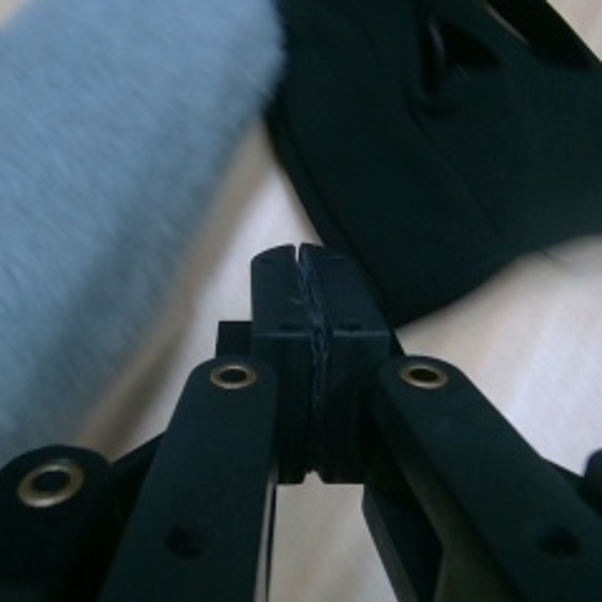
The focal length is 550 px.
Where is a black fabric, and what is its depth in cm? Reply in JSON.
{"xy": [465, 154], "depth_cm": 14.8}
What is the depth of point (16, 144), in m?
0.150
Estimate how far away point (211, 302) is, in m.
0.150
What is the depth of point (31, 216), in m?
0.142
